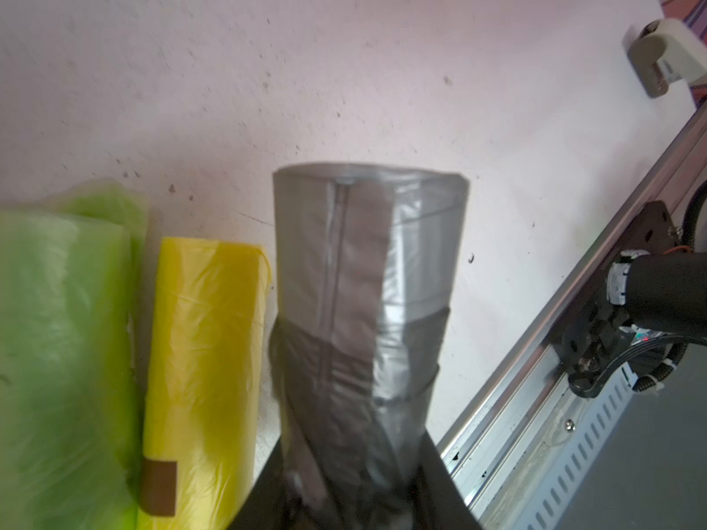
The photo places the spot at pixel (93, 437) at a depth of 10 cm.
In this image, the depth of the spot at pixel (235, 482) is roughly 12 cm.
Of the spot at pixel (643, 297) and the spot at pixel (84, 355), the one in front from the camera's view is the spot at pixel (84, 355).
Seen from the camera, the spot at pixel (86, 160) lies at a depth of 13 cm.
The spot at pixel (643, 297) and the spot at pixel (93, 437) are 36 cm apart.
Seen from the camera, the spot at pixel (497, 91) lies at a depth of 23 cm.
